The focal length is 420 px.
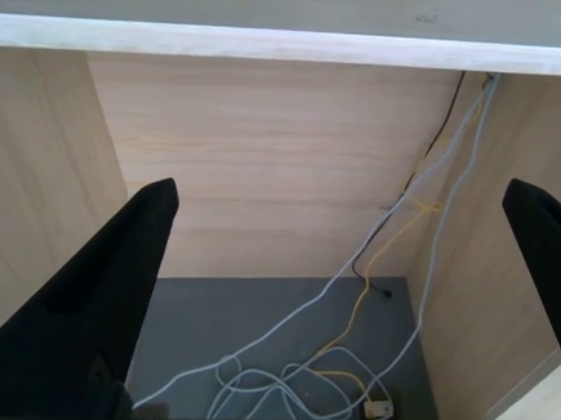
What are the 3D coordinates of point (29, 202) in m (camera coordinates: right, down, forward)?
(-0.364, -0.009, 0.645)

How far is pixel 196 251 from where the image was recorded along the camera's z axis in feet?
3.907

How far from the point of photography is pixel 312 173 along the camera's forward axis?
98.6 cm

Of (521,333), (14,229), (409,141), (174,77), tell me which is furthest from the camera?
(409,141)

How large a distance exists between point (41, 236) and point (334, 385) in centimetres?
76.9

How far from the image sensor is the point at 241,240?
115.5 cm

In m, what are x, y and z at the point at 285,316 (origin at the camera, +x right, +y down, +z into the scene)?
(0.016, 0.304, 1.197)

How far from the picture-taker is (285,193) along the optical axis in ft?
3.395

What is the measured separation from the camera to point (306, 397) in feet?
3.500

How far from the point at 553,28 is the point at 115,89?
746mm

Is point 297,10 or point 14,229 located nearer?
point 297,10

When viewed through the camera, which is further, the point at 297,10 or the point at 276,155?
the point at 276,155

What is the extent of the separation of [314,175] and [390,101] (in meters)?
0.249

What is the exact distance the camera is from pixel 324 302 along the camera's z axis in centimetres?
122.4

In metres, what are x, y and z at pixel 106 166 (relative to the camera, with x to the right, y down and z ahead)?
(-0.349, -0.085, 0.884)

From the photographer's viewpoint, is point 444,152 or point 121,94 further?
point 444,152

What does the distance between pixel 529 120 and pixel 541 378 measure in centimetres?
43.3

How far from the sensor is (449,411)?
987 millimetres

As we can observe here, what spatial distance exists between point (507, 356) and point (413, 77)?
1.826 feet

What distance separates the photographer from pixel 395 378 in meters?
1.096

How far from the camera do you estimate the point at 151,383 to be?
109.0 cm

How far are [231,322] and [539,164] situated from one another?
85.7 centimetres

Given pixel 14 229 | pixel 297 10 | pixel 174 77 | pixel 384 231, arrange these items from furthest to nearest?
pixel 384 231 → pixel 174 77 → pixel 14 229 → pixel 297 10
